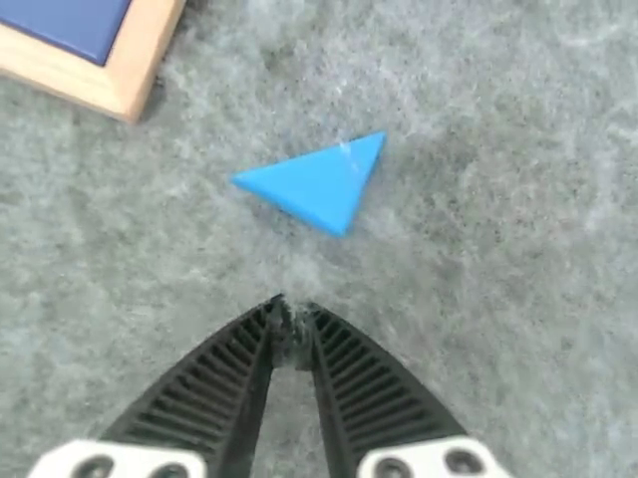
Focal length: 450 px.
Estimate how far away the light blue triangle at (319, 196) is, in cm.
12.3
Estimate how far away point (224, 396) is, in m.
0.09
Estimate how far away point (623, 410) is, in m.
0.16
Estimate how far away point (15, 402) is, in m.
0.12
